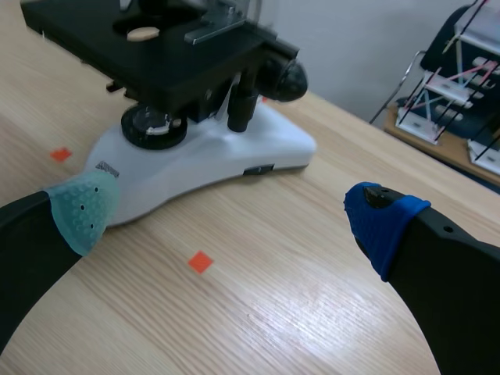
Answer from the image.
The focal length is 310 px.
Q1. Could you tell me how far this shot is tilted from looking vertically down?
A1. around 41°

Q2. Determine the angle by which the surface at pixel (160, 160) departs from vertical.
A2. around 65°

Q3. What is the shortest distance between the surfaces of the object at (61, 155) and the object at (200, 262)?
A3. around 7.6 inches

